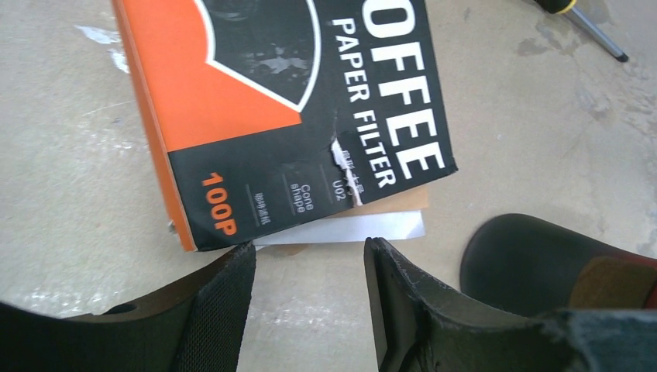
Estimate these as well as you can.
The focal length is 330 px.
[request] Taking 10 cm as the threshold, is the orange-and-black coffee filter box near [295, 116] beyond it from the camera?
(1) No (2) Yes
[reply] 2
[request] Which one is closer to the lens, the point at [463, 97] or the point at [227, 39], in this image?
(1) the point at [463, 97] (2) the point at [227, 39]
[reply] 2
[request] Camera-to-point at [170, 151] range?
(1) 8.2 cm (2) 5.4 cm (3) 3.5 cm (4) 12.5 cm
[reply] 4
[request] State how much farther from the camera the point at [638, 92] is than the point at [45, 114].
(1) 7.3 cm (2) 10.8 cm (3) 15.9 cm (4) 5.0 cm
[reply] 3
[request] Let me know the depth of the point at [166, 118].
(1) 12.4 cm (2) 33.5 cm (3) 20.3 cm
[reply] 1
[request] The point at [278, 64]: more than 10 cm from the lens or not?
(1) Yes (2) No
[reply] 1
